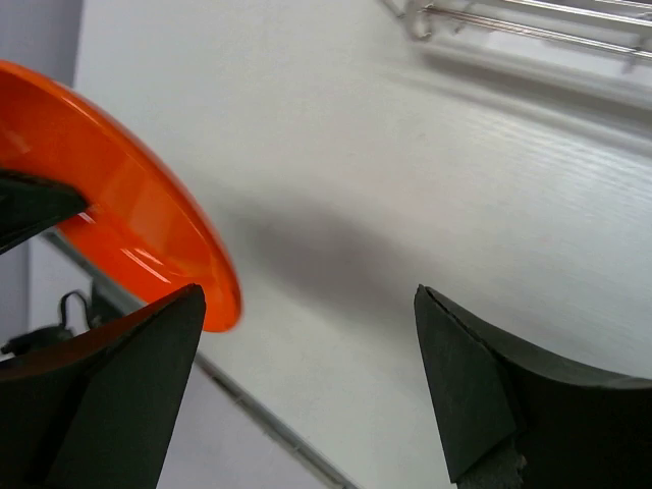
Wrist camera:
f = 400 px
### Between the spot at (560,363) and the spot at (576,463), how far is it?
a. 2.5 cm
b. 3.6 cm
a. 2.5 cm

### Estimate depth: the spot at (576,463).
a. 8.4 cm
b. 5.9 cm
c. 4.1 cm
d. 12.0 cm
b. 5.9 cm

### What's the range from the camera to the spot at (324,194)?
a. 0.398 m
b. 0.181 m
a. 0.398 m

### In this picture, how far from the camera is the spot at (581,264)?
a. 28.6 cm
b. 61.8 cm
a. 28.6 cm

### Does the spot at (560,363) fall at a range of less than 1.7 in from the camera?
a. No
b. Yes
a. No

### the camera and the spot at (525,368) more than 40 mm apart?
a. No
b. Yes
b. Yes

